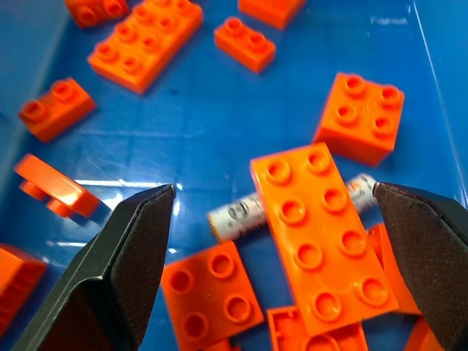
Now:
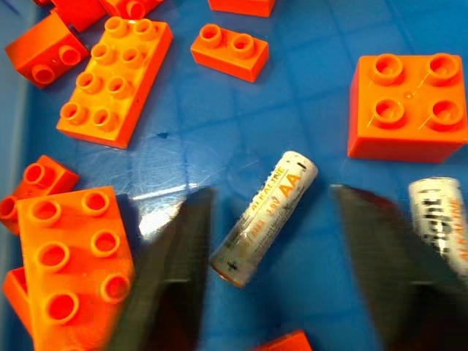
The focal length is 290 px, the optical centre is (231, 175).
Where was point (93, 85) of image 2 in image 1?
[128, 36]
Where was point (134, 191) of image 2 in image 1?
[139, 127]
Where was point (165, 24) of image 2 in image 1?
[199, 8]
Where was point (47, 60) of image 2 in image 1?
[93, 5]
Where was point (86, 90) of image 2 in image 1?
[122, 38]
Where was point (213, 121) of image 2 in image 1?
[217, 92]
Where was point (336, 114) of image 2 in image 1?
[311, 113]
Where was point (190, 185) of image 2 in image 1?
[184, 135]
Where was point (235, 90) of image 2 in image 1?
[240, 74]
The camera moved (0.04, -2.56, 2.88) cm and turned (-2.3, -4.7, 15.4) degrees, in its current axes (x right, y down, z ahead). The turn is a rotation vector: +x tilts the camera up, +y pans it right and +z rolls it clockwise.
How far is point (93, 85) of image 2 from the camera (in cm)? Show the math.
In image 1: (128, 36)
Lens distortion: small
With the camera's turn undone = (128, 36) rotated by (2.3, 4.7, -15.4) degrees = (118, 55)
Disparity in y = 55 - 85 = -30 px
Pixels from centre = 55 - 175 = -120 px
Depth = (focal length * move down - pixels from centre * move ahead) / disparity = (290 * (-2.56) - (-120) * 2.88) / (-30) = (-742.4 - (-345.6)) / (-30) = -396.8 / (-30) = 13.2 cm
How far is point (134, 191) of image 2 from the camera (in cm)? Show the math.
In image 1: (139, 127)
Lens distortion: small
With the camera's turn undone = (139, 127) rotated by (2.3, 4.7, -15.4) degrees = (153, 139)
Disparity in y = 139 - 191 = -52 px
Pixels from centre = 139 - 175 = -36 px
Depth = (focal length * move down - pixels from centre * move ahead) / disparity = (290 * (-2.56) - (-36) * 2.88) / (-52) = (-742.4 - (-103.68)) / (-52) = -638.72 / (-52) = 12.3 cm
